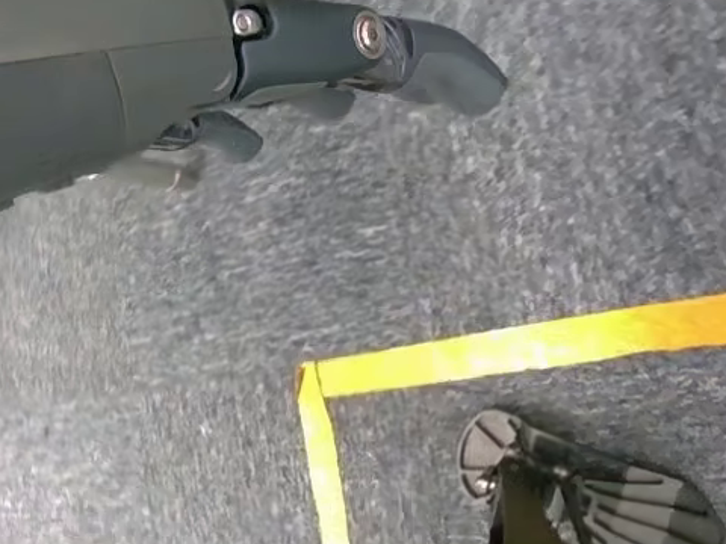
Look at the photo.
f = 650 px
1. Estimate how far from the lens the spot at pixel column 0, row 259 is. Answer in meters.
Maybe 0.94 m.
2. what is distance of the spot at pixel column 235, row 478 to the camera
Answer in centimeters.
Its depth is about 69 cm.
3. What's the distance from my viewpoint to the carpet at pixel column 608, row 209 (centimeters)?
The camera is 49 cm from the carpet at pixel column 608, row 209.
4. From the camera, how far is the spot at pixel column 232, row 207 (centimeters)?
70 cm from the camera.
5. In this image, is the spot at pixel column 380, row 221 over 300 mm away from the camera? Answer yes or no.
yes
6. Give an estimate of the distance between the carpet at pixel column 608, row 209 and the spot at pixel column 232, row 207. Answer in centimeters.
Best guess: 38 cm.
